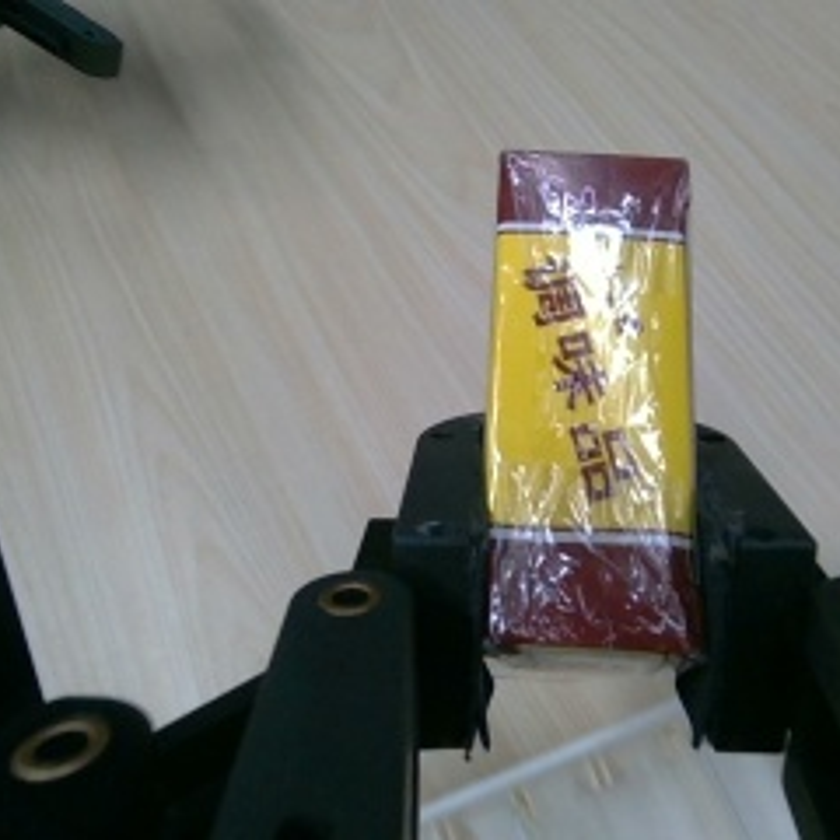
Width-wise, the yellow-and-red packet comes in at 0.023 m.
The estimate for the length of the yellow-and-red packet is 0.061 m.
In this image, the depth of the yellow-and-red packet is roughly 0.087 m.
